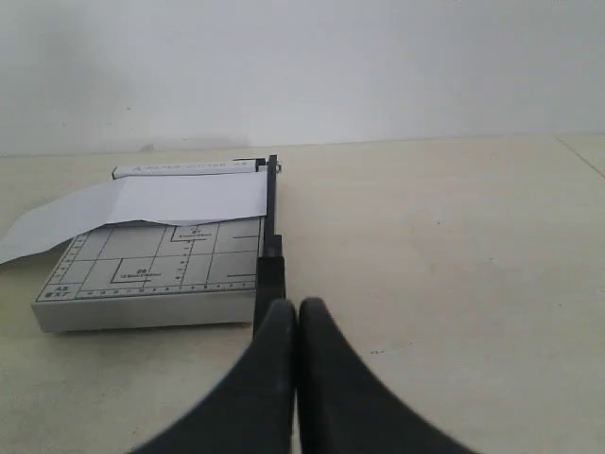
left or right of the gripper, the blade at pixel 271,228?
(a) right
(b) left
b
Looking down the gripper's axis, how far ahead of the tips is the blade at pixel 271,228?
(a) 0.083 metres
(b) 0.308 metres
(c) 0.199 metres
(d) 0.129 metres
b
